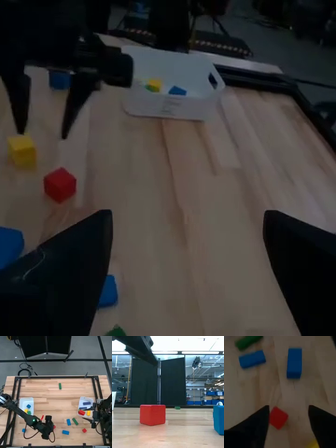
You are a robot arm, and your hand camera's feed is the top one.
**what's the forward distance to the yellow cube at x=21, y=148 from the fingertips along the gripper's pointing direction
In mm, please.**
310mm

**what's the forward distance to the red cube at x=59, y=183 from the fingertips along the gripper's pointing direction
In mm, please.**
266mm

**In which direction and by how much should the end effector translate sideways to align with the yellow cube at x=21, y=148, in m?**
0.206m left

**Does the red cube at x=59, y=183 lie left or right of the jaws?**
Left

